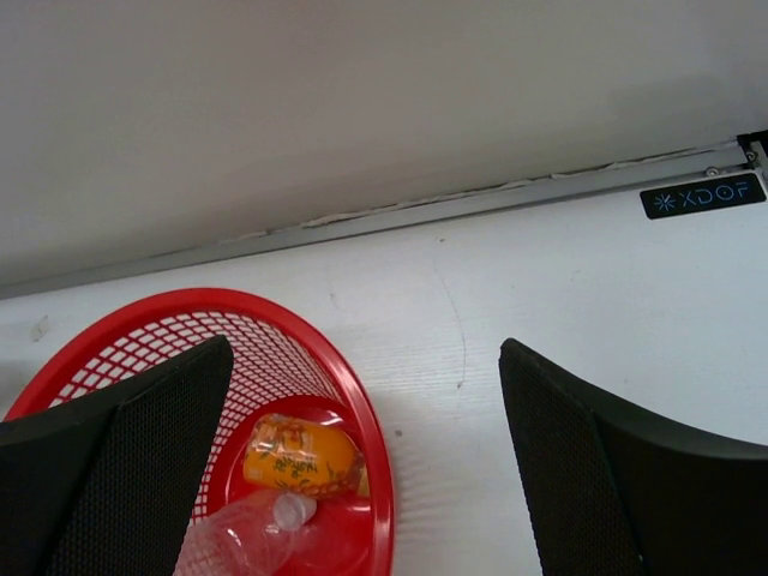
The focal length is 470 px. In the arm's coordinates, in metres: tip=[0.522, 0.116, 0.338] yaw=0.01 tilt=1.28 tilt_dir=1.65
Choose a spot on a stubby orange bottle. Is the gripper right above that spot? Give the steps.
Stubby orange bottle: at (300, 456)
Going straight down, the gripper lands at: (452, 440)
Error right in the picture ~ -0.122 m
Error up in the picture ~ -0.018 m
Picture right, in the arm's axes = (cos(yaw), sin(yaw)) = (cos(0.01), sin(0.01)) = (1.000, 0.010)
Picture up, in the arm's axes = (-sin(yaw), cos(yaw)) = (-0.010, 1.000)
Move = error right * picture right + error up * picture up = -0.122 * (1.000, 0.010) + (-0.018) * (-0.010, 1.000) = (-0.122, -0.019) m
New position = tip + move = (0.522, 0.116) + (-0.122, -0.019) = (0.400, 0.097) m
Distance to move = sqrt((-0.122)**2 + (-0.019)**2) = 0.123 m
Lined up (within 0.02 m)? 0.123 >= 0.02, so no
